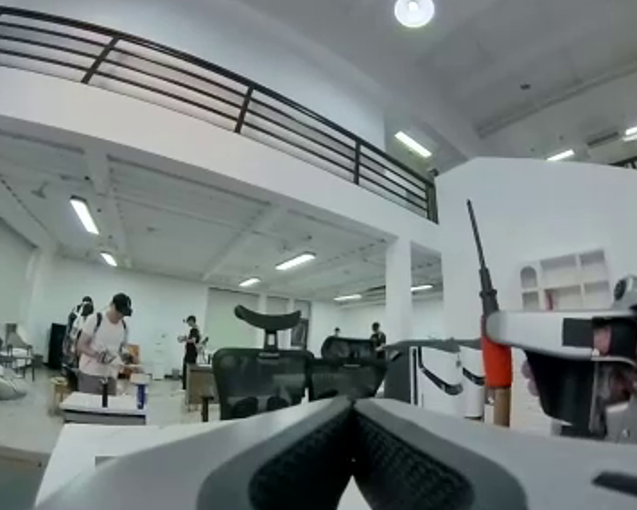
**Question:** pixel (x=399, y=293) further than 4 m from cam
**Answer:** No.

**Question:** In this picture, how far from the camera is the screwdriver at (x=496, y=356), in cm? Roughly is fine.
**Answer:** ~18 cm.

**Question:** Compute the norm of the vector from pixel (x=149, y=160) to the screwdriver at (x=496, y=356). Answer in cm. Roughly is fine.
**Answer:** ~262 cm.

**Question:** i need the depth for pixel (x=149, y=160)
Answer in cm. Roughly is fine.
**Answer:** ~209 cm.

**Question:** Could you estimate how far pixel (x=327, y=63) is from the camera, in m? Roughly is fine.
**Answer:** ~3.47 m.

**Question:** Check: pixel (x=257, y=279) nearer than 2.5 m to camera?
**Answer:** No.

